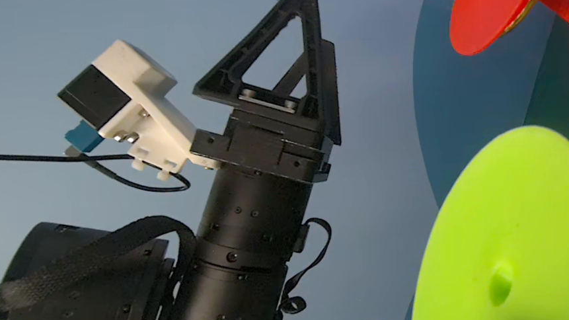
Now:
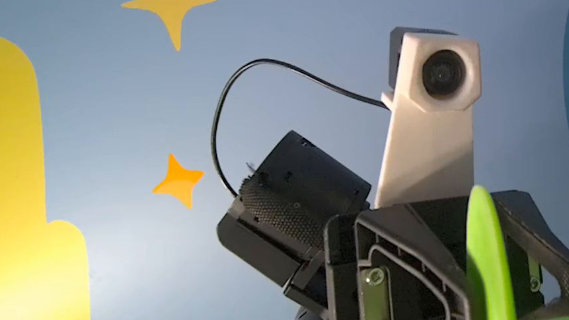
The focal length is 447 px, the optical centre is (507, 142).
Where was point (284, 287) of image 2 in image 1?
moved
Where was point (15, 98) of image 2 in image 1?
out of view
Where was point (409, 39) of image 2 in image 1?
moved
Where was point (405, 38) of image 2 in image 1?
moved
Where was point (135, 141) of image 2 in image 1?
out of view
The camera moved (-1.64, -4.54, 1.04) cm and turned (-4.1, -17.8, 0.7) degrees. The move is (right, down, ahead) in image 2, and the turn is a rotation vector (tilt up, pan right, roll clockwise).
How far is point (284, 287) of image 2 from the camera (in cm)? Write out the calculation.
Same point in image 1: it moved, so can't triangulate
Depth: about 25.6 cm
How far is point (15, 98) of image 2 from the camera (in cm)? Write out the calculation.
Same point in image 1: out of view, so can't triangulate
Depth: about 51.6 cm
